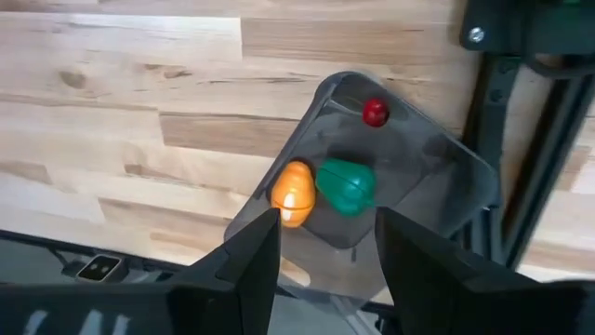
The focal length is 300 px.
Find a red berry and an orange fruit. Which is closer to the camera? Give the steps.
Red berry: at (374, 112), depth ≈ 25.2 cm
Orange fruit: at (293, 194), depth ≈ 29.2 cm
Compare the depths: 25.2 < 29.2
Answer: red berry
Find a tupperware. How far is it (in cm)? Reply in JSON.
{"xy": [423, 158], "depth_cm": 28.4}
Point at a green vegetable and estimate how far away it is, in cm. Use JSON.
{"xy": [346, 187], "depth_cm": 26.5}
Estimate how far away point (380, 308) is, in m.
0.379
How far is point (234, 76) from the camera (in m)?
0.290
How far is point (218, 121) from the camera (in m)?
0.315
